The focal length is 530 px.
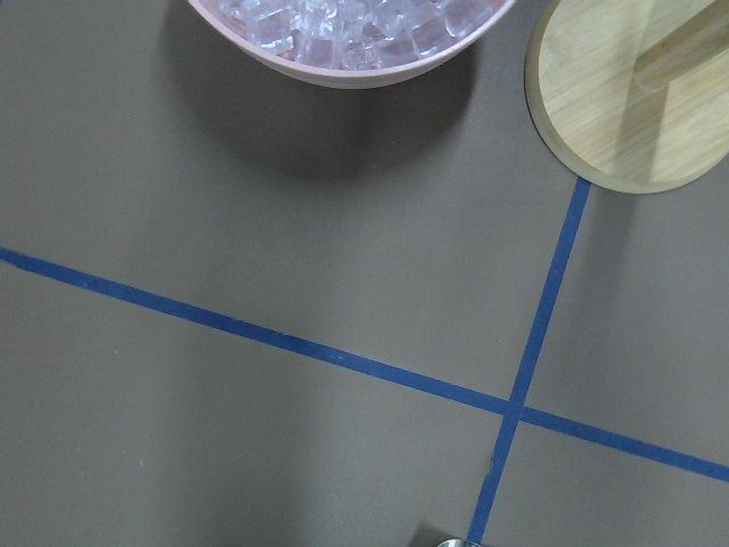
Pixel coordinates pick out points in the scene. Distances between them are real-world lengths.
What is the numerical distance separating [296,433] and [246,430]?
0.106ft

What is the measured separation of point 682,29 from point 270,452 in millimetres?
348

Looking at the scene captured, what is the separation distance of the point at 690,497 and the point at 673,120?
0.25 m

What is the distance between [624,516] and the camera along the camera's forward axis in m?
0.35

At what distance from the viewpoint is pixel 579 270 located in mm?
347

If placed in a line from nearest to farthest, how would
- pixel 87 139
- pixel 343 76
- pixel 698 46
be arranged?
pixel 343 76 < pixel 698 46 < pixel 87 139

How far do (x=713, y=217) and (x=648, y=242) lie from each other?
0.156 feet

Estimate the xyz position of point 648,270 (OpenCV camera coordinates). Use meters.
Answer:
(0.187, -0.001, 0.349)

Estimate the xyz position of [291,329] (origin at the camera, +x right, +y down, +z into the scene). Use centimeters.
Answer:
(-4.9, 3.8, 34.1)

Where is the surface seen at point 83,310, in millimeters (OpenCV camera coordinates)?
(-181, 25, 337)

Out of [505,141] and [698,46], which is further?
[505,141]

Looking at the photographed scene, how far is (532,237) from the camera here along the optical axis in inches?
13.64

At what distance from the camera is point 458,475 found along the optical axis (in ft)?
1.13

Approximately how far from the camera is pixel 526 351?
34.6cm

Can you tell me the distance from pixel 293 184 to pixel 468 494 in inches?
9.15

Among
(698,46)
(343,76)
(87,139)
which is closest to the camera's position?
(343,76)

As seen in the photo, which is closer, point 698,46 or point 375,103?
point 698,46

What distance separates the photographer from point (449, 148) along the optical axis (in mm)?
345

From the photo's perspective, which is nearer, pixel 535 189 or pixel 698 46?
pixel 698 46

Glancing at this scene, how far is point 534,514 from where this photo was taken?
346 millimetres

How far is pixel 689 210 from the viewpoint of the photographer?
35.0 centimetres

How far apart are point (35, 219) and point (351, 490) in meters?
0.27

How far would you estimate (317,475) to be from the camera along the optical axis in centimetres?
34.2
